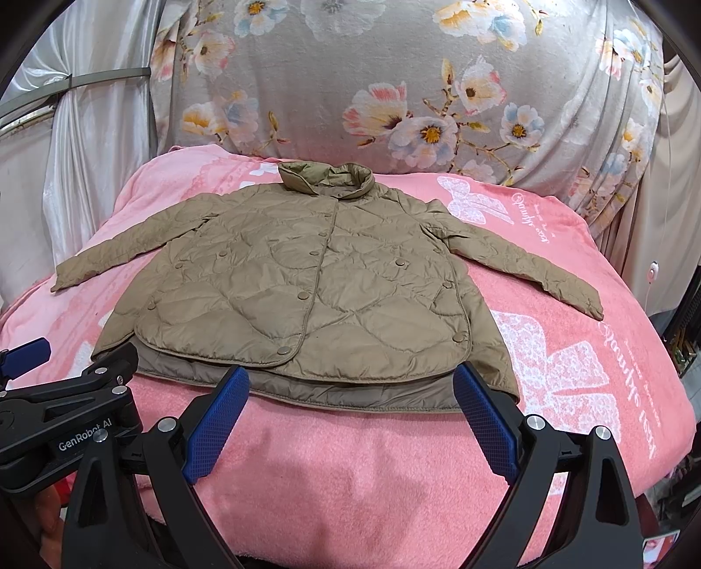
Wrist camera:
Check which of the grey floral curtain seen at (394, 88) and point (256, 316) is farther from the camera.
The grey floral curtain seen at (394, 88) is farther.
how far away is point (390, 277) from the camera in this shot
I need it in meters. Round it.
0.36 m or so.
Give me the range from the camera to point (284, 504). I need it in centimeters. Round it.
Depth: 17 cm.
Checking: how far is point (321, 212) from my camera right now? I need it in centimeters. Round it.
Around 53 cm.
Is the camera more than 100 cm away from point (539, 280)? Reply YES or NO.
NO
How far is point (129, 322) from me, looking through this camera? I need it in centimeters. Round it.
The camera is 26 cm from point (129, 322).
